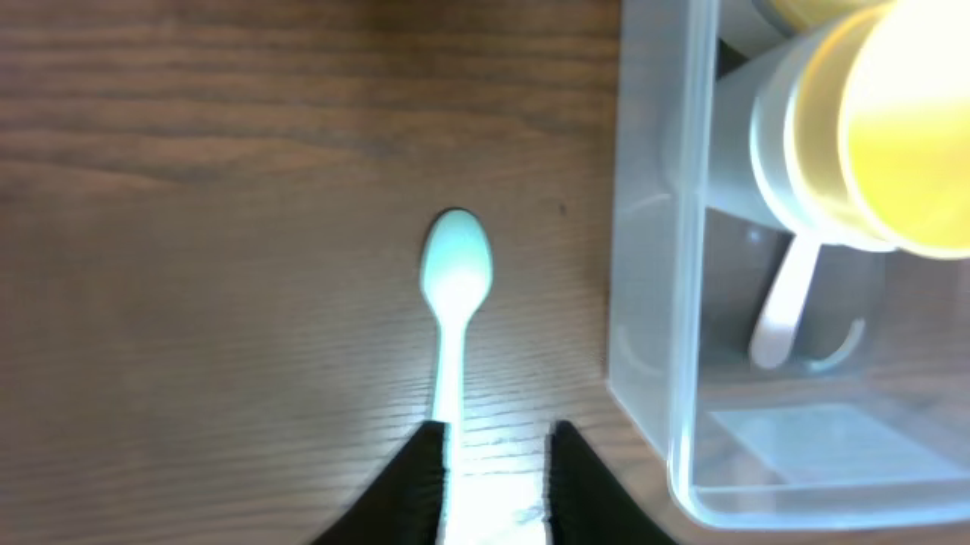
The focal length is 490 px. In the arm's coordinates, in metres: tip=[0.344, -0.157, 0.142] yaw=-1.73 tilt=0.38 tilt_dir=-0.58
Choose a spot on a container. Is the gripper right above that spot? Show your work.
Container: pixel (816, 445)
Spot straight below the gripper: (438, 307)
Error right in the image ≈ 0.178 m
Error up in the image ≈ -0.065 m
Image right, in the arm's axes = (cos(yaw), sin(yaw)) = (cos(-1.73), sin(-1.73)) = (-0.159, -0.987)
Image up, in the arm's axes = (-sin(yaw), cos(yaw)) = (0.987, -0.159)
Move = error right · image right + error up · image up = 0.178 · (-0.159, -0.987) + (-0.065) · (0.987, -0.159) = (-0.092, -0.165) m
New position = tip + move = (0.344, -0.157) + (-0.092, -0.165) = (0.252, -0.322) m
Distance to move = √((-0.092)² + (-0.165)²) = 0.189 m
Lined up (within 0.02 m)? 0.189 ≥ 0.02, so no
